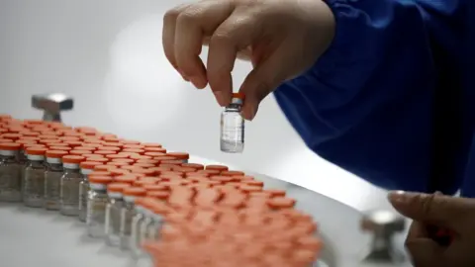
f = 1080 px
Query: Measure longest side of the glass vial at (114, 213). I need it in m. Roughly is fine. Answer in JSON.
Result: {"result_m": 0.04}
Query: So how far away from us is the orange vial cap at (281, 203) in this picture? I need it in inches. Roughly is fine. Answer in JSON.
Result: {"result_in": 24}
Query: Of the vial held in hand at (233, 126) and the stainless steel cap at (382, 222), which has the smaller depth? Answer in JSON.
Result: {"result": "stainless steel cap"}
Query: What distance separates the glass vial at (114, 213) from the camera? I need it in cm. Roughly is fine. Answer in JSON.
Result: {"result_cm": 61}
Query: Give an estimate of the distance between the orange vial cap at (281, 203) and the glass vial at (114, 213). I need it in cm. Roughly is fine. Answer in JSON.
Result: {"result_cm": 9}
